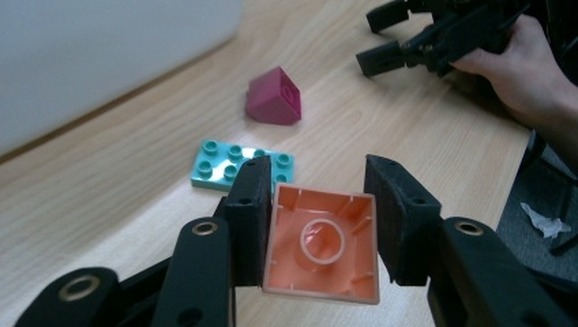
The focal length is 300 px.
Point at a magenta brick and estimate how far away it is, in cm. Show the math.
Location: (273, 97)
Opposite edges: (273, 68), (273, 123)
Size in pixels = 123 - 68 = 55 px
Actual size ≈ 4.0 cm
Distance = focal length * actual size / size in pixels = 300 * 4.0 / 55 = 21.8 cm
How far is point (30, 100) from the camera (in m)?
0.159
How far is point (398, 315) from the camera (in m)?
0.169
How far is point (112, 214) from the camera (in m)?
0.171
